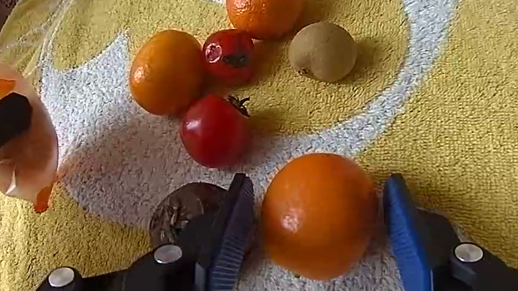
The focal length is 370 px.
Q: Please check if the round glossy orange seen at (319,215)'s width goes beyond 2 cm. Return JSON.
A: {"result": true}
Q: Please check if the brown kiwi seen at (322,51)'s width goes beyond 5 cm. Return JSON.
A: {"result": false}
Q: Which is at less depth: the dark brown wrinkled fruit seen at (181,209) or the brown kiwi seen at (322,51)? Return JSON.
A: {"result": "dark brown wrinkled fruit"}
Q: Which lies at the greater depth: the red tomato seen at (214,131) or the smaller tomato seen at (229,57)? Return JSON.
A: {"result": "smaller tomato"}
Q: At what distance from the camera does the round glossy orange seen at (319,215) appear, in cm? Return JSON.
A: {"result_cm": 10.2}
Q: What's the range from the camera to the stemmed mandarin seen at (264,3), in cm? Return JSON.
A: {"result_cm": 17.5}
